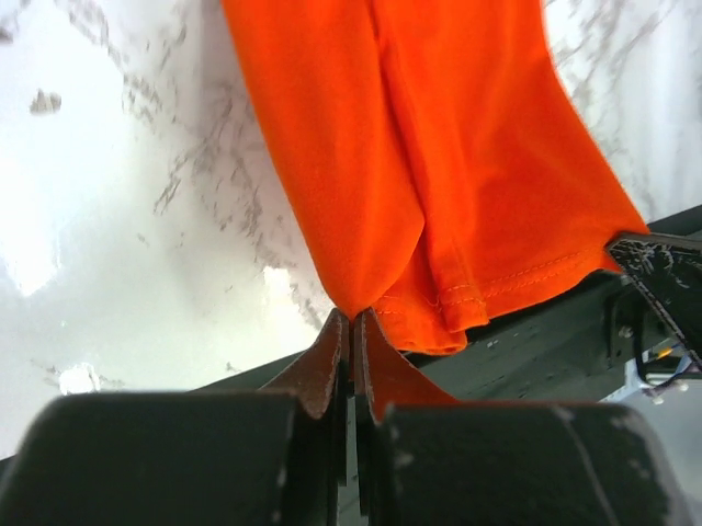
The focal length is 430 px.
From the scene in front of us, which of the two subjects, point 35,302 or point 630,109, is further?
point 630,109

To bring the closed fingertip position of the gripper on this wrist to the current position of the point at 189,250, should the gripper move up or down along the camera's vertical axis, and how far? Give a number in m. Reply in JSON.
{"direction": "up", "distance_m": 0.025}

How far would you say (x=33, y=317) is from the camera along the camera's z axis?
0.579 ft

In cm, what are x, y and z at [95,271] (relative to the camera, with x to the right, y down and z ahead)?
(-11.3, 0.3, 18.4)

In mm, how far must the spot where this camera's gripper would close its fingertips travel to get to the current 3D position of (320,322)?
96

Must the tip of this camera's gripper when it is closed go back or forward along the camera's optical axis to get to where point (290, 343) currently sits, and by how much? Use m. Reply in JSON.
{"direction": "forward", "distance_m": 0.087}

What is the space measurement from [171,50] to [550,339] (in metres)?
0.321

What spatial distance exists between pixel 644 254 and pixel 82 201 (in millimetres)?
249

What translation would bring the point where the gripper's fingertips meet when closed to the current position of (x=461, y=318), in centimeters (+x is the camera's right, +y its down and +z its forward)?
(4.7, 0.5, 3.9)

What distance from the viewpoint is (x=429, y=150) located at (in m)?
0.205

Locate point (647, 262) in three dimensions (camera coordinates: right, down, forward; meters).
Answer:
(0.135, -0.001, 0.198)

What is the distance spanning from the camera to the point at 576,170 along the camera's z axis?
0.223 m

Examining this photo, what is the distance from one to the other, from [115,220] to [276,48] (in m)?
0.100

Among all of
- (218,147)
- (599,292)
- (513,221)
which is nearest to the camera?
(218,147)

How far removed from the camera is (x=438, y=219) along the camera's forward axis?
0.206 m

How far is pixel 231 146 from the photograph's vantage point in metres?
0.200

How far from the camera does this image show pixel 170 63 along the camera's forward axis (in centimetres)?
18.1

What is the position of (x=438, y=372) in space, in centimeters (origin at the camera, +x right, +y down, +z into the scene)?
(5.5, 7.3, 29.1)

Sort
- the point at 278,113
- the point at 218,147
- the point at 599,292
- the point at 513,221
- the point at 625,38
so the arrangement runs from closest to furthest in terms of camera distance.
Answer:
the point at 278,113 → the point at 218,147 → the point at 513,221 → the point at 625,38 → the point at 599,292

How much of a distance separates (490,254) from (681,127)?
0.960 ft

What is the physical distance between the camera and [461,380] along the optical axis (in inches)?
11.91

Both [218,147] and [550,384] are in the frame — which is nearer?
[218,147]

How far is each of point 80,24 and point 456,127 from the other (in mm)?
167

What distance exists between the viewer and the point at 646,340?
1.319 feet

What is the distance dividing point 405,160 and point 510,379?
0.207 m

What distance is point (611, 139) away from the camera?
0.331 m

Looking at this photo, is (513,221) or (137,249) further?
(513,221)
